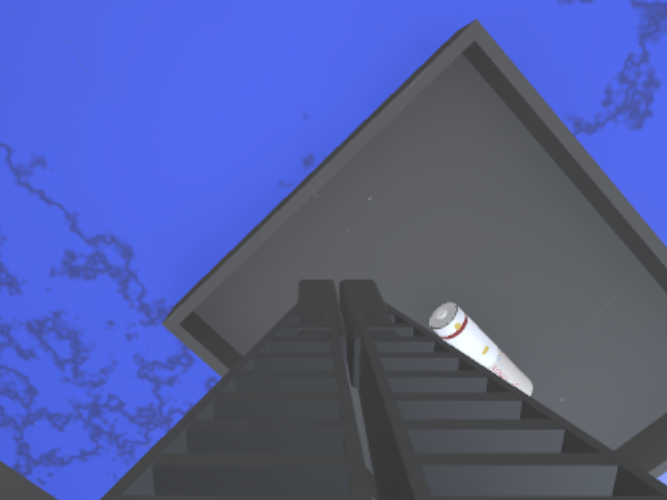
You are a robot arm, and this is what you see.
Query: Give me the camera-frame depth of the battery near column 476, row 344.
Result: 0.177 m
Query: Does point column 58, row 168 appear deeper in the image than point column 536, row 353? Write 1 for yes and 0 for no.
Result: 0
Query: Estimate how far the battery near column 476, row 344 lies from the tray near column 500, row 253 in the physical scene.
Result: 0.039 m
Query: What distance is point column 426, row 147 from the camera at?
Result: 0.166 m
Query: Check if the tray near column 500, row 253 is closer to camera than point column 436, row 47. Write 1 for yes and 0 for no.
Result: 0
